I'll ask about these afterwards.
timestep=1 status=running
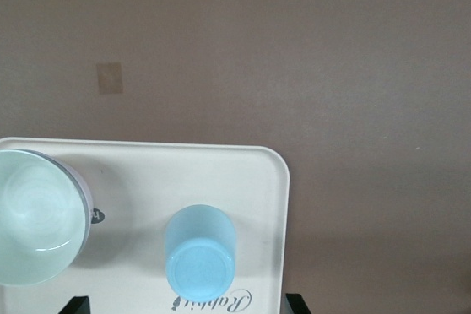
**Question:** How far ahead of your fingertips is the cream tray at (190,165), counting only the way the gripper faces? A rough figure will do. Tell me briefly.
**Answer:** Around 17 centimetres to go.

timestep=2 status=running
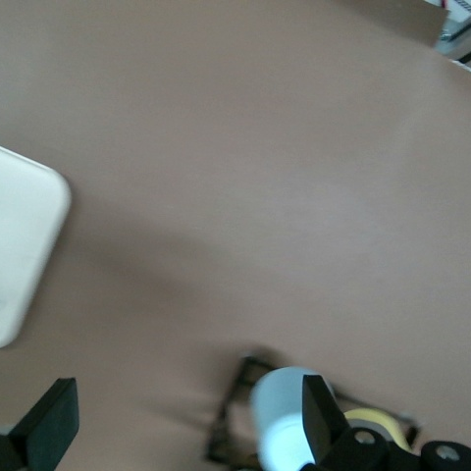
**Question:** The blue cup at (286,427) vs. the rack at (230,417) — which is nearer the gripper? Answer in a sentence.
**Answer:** It's the blue cup that's closer.

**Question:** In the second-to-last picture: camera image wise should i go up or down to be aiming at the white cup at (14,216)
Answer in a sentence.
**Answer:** That's a move up.

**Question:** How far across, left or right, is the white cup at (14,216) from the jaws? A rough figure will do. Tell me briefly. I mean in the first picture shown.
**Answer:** Something like 18 centimetres left.

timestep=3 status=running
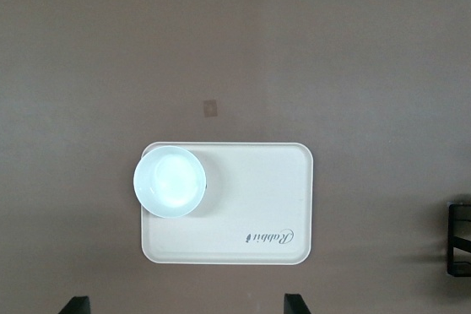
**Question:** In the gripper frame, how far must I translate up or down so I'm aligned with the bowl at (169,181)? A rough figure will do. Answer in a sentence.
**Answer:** Nudge it 2 centimetres up.

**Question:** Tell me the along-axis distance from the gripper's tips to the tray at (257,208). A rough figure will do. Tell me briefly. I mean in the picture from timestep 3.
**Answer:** About 43 centimetres.

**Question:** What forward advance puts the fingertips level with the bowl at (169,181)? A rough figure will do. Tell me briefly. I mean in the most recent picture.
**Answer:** 41 centimetres in the pointing direction.

